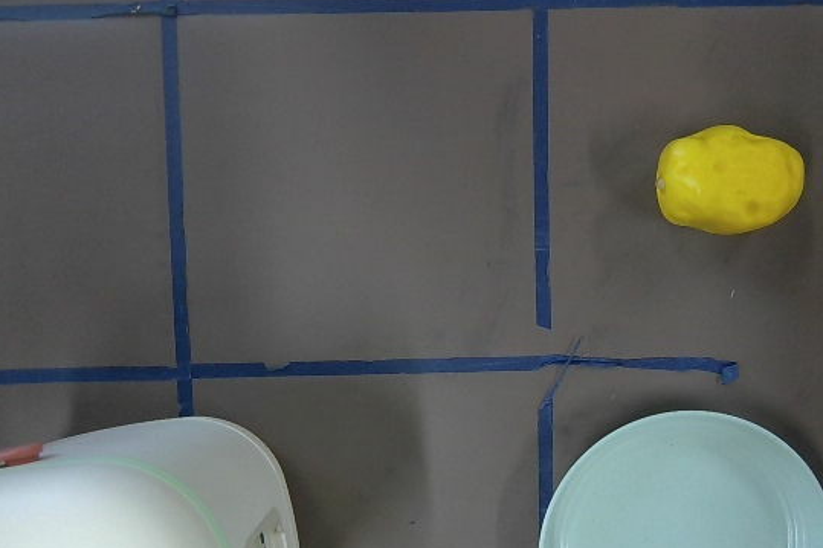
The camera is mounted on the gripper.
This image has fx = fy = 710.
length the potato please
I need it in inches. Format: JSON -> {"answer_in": 3.6}
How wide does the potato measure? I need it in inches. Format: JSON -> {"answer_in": 2.6}
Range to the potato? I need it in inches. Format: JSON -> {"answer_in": 16.5}
